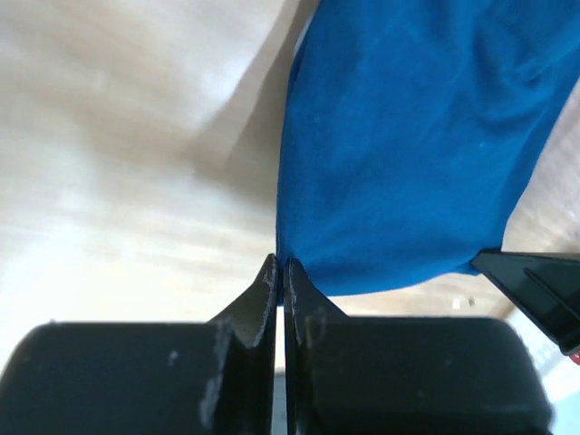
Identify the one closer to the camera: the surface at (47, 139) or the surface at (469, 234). surface at (47, 139)
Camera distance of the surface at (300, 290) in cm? 10.3
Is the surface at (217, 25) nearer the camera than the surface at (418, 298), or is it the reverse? surface at (217, 25)
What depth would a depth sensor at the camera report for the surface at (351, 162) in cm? 18.2
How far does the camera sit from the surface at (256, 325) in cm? 7.7
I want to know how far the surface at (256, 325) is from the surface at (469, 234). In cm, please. 23.3
